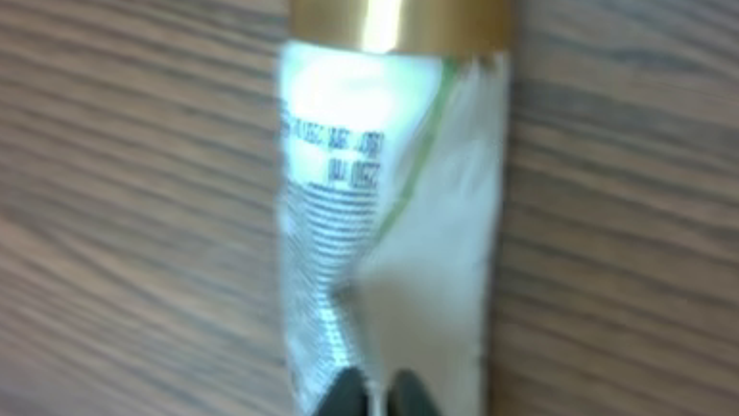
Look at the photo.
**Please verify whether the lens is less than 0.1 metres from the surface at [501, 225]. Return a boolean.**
False

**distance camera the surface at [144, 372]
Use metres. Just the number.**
0.21

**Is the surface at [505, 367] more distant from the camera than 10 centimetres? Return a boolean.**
True

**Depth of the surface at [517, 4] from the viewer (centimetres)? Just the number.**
15

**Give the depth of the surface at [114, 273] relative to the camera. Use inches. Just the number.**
8

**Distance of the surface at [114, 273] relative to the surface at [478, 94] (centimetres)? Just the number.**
14

